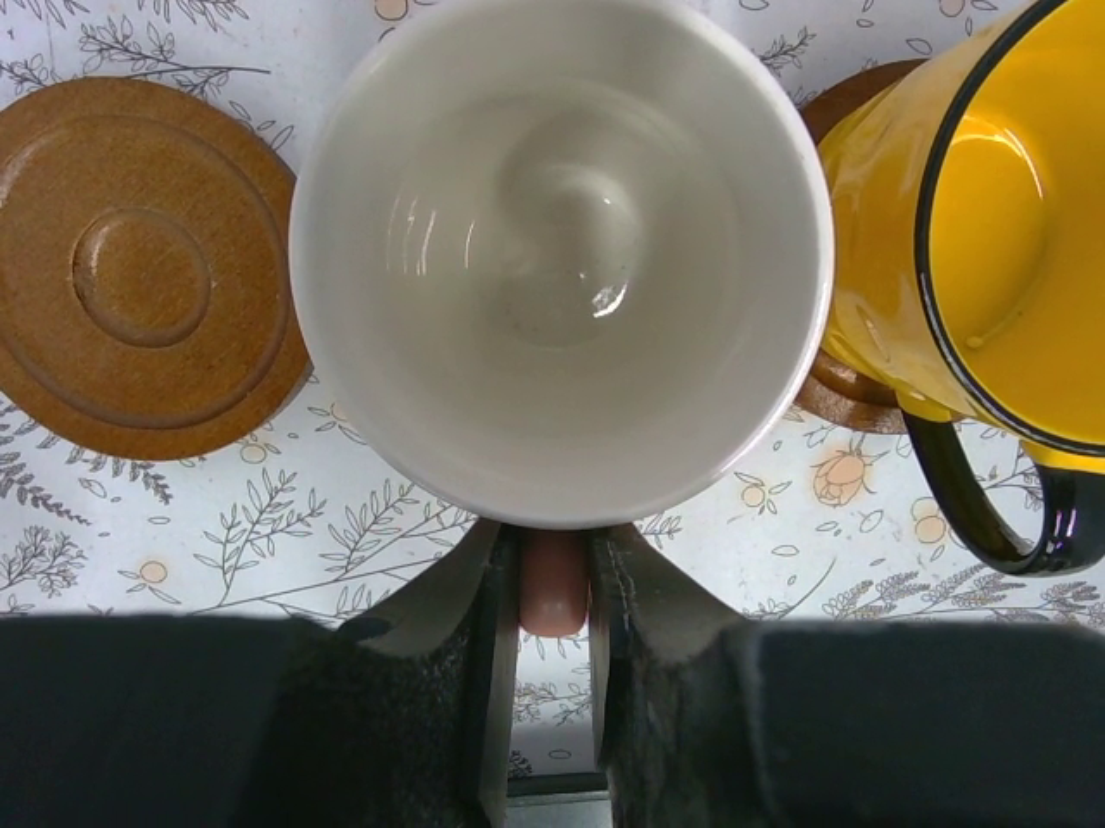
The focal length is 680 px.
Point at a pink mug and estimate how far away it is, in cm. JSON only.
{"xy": [553, 261], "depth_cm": 14.8}
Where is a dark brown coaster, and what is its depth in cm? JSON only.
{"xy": [852, 388], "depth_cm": 21.1}
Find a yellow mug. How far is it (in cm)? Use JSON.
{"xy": [985, 209], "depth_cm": 19.4}
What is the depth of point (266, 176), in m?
0.190
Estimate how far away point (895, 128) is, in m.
0.134
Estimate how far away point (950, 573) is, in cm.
23.4
